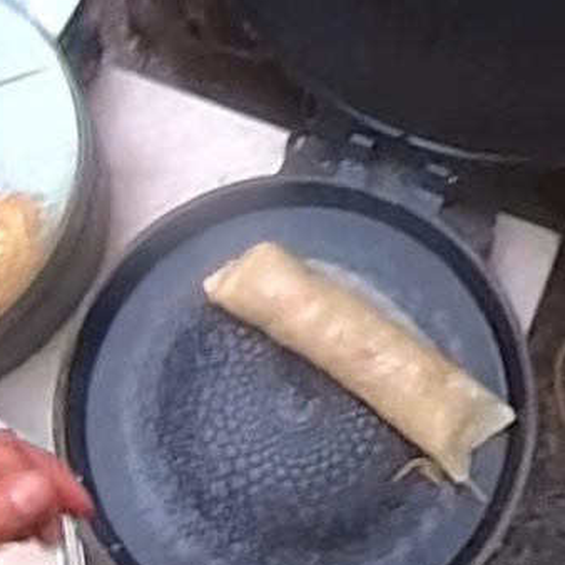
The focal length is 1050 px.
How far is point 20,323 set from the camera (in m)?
0.87

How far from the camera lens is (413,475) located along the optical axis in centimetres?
79.0

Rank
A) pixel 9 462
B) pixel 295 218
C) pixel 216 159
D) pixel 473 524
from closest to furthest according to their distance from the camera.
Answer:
pixel 9 462 → pixel 473 524 → pixel 295 218 → pixel 216 159

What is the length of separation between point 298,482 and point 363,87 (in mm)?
294

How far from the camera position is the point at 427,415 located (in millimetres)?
776

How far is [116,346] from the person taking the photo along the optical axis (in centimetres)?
84.2

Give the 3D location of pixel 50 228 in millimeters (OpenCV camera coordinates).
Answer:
(-172, -41, 800)

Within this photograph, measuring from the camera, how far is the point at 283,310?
78.4 cm

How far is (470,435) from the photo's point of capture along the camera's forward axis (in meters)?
0.78

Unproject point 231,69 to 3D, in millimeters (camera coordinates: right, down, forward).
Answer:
(-56, -233, 1143)

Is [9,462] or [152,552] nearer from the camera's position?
[9,462]

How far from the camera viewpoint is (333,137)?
2.704 ft

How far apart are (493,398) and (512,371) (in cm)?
3.6

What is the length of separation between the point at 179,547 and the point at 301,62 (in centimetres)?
36.3

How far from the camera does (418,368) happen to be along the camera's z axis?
773 millimetres

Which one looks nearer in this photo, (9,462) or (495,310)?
(9,462)

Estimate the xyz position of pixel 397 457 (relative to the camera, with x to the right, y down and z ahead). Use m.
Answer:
(0.086, 0.129, 0.795)

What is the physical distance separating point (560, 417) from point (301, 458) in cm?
53.7

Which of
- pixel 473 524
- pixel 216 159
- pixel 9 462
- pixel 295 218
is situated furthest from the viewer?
pixel 216 159

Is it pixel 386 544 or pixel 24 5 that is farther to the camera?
pixel 24 5

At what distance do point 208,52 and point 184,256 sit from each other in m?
0.38

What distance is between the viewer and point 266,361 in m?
0.82

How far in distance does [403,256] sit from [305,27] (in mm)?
205
